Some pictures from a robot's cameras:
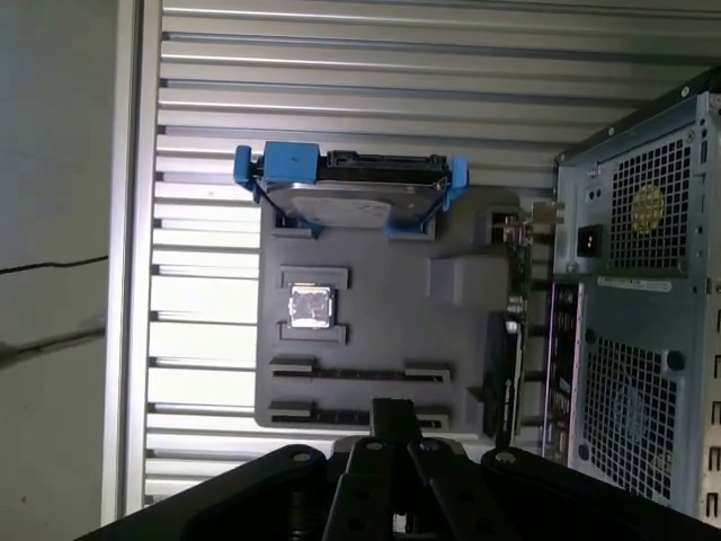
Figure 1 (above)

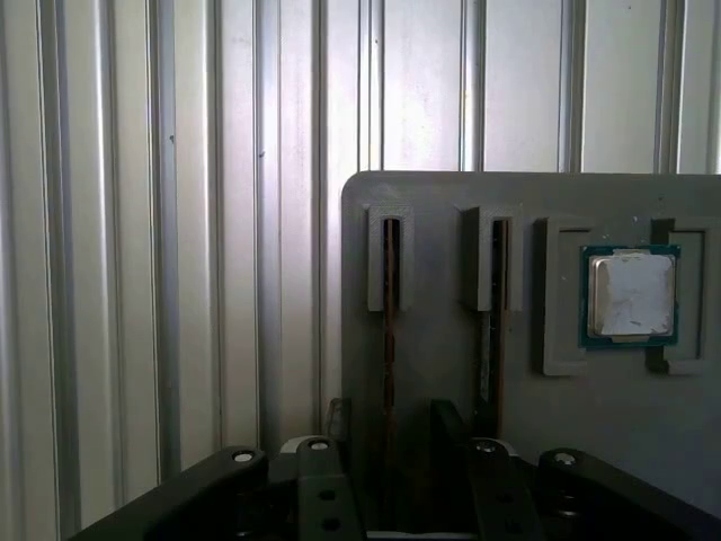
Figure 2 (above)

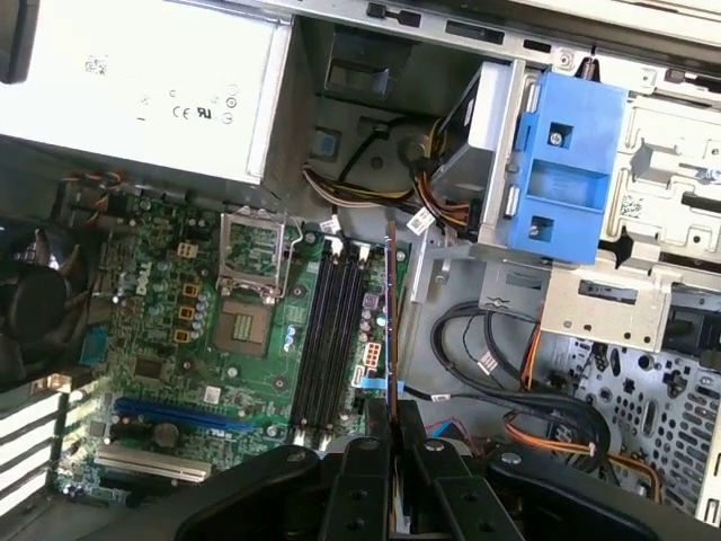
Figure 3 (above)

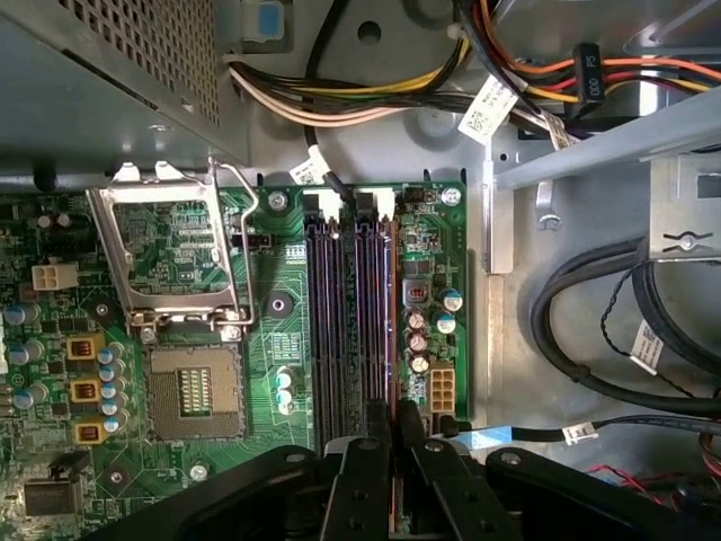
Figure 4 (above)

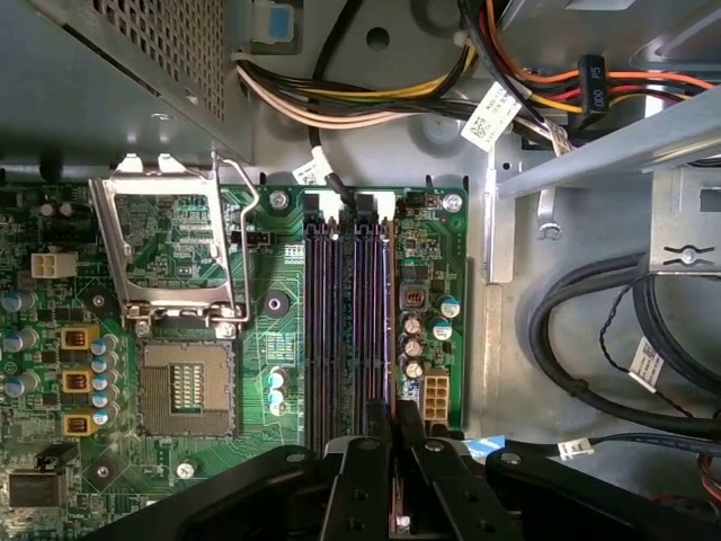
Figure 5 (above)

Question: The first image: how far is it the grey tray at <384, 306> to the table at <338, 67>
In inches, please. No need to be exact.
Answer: 8

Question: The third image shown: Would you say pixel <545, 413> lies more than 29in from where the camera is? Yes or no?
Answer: no

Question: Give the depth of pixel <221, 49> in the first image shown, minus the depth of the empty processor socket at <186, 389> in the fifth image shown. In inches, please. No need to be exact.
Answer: 7

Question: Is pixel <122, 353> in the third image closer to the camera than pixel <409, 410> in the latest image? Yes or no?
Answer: no

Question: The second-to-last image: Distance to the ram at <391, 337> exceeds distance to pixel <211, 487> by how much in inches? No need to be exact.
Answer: 3

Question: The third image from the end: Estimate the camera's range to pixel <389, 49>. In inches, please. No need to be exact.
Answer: 8

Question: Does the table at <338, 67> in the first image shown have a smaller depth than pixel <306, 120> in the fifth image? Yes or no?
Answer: no

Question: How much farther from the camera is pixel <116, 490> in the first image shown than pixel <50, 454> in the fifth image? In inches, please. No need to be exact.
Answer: 7

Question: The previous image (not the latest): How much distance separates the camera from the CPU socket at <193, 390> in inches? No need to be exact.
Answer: 7

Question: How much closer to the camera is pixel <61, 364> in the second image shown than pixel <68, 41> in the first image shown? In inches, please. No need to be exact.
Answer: 39

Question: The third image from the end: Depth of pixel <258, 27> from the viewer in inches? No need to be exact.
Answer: 8

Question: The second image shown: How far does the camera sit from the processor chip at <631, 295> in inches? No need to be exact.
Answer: 6

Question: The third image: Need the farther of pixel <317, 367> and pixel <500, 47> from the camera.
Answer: pixel <317, 367>

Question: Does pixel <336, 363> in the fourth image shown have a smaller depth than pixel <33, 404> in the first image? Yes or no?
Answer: yes

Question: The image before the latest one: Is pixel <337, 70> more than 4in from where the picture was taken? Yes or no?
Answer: yes

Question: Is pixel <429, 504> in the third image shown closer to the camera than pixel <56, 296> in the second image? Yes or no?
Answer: yes

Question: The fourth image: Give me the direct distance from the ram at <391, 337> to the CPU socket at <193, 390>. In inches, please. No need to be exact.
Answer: 4

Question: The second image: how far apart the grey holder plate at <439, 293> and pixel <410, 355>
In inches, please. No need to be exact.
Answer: 1

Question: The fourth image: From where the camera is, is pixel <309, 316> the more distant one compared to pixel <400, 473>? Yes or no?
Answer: yes

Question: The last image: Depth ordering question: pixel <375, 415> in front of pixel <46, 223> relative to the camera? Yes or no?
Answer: yes

